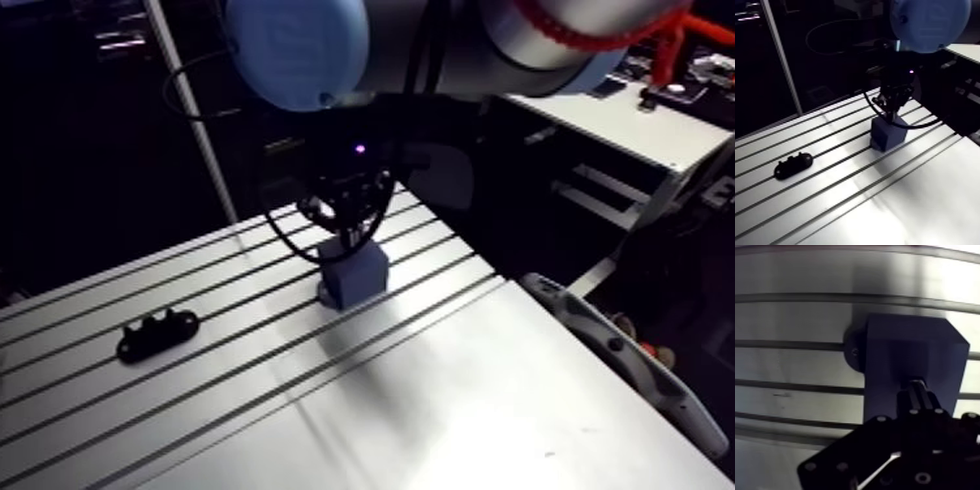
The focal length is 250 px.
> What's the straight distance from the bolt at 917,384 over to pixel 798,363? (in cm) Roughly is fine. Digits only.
14
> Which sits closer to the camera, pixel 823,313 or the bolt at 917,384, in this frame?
bolt at 917,384
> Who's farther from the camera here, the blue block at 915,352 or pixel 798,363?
pixel 798,363
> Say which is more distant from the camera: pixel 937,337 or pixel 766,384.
pixel 766,384
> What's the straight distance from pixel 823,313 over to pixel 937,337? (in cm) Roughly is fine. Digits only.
11
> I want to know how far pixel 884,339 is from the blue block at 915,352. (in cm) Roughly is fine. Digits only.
2
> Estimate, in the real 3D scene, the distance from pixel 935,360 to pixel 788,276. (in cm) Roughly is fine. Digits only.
15
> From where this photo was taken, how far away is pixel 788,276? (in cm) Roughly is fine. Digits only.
22
